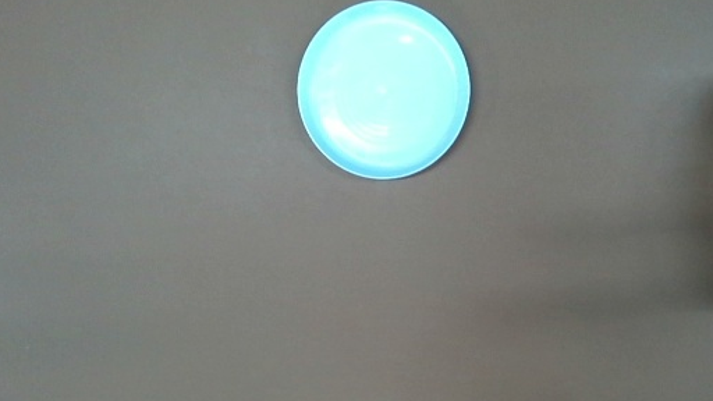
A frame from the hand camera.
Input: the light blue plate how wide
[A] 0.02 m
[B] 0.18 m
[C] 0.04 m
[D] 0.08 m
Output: B
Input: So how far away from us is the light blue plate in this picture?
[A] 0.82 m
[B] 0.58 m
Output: B
